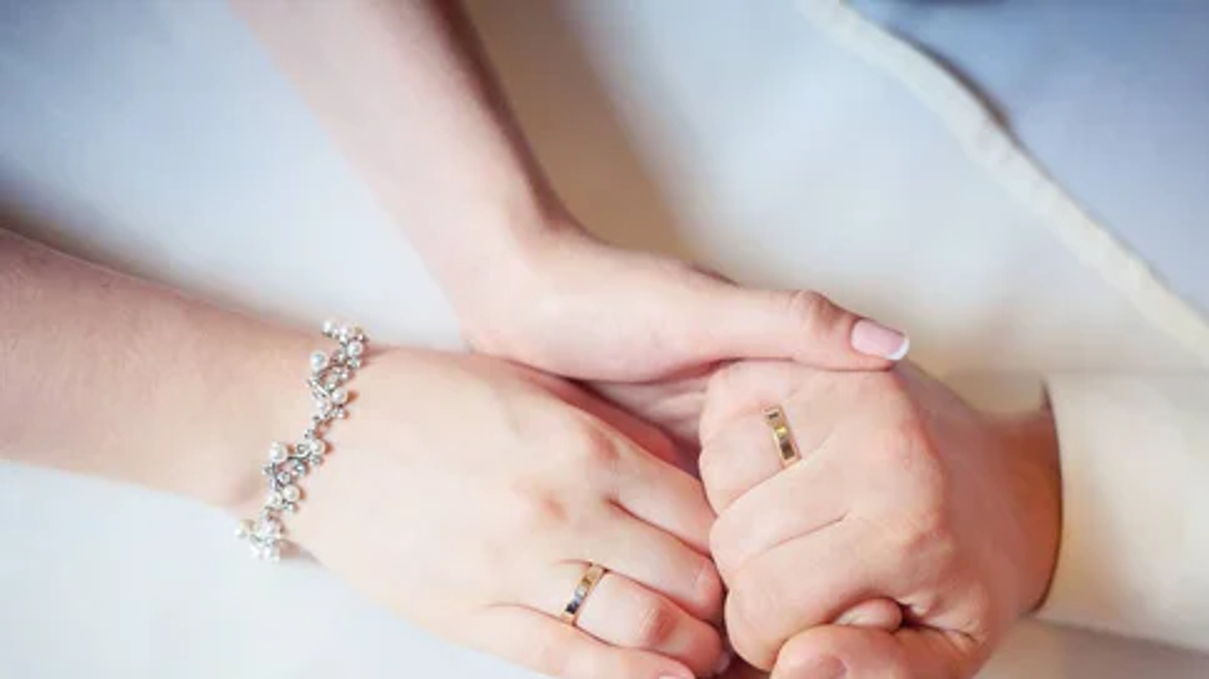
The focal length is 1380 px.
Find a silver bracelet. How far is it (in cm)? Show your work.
Pixel: (310, 440)
Edges: (256, 555), (355, 325)
Apparent size = √((355 − 256)² + (555 − 325)²) = 250 px
Real size ≈ 6.3 cm
Depth = focal length × real size / apparent size = 1380 × 6.3 / 250 = 34.8 cm
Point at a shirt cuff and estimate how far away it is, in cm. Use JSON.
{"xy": [1182, 510], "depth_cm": 33.7}
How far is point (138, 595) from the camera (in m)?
0.347
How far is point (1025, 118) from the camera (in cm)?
39.8
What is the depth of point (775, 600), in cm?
31.1
